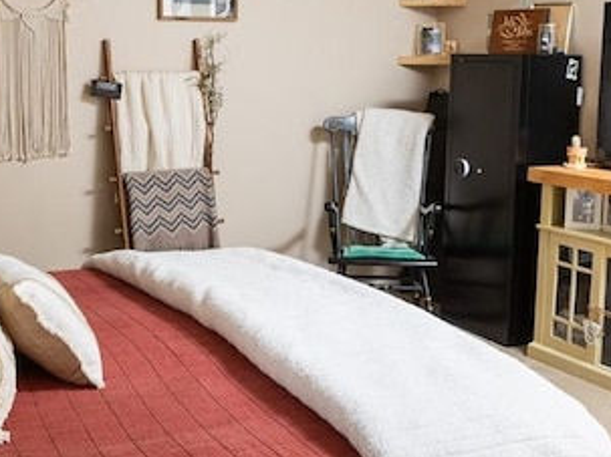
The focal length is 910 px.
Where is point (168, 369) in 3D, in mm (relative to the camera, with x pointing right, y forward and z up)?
(-326, 2169, -333)

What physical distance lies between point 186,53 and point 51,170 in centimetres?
94

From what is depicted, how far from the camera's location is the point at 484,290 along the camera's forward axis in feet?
15.0

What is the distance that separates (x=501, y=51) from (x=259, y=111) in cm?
131

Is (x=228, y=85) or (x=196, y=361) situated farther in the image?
(x=228, y=85)

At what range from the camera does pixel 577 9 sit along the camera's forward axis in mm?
4539

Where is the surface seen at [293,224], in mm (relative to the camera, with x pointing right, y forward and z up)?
(-73, 5225, 25)

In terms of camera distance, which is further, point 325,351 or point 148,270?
point 148,270

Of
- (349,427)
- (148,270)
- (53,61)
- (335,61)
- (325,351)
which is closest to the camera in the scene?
(349,427)

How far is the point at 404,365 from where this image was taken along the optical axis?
208 centimetres

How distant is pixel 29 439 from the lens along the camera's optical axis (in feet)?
5.78

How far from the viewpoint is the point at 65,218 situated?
4.56m

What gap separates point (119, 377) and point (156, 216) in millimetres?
2458

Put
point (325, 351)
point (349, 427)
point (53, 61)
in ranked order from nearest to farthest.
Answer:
point (349, 427) < point (325, 351) < point (53, 61)

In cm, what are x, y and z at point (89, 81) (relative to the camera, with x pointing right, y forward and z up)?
(-109, 450, 74)

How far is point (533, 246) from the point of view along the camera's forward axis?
14.5 feet

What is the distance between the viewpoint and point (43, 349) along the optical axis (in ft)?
6.64

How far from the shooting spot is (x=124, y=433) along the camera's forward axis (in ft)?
5.94

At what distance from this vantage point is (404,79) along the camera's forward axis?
17.8ft

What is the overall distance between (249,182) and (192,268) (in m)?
2.17

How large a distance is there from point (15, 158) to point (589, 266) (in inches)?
107

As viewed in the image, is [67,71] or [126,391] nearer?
[126,391]

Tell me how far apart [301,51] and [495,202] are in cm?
140
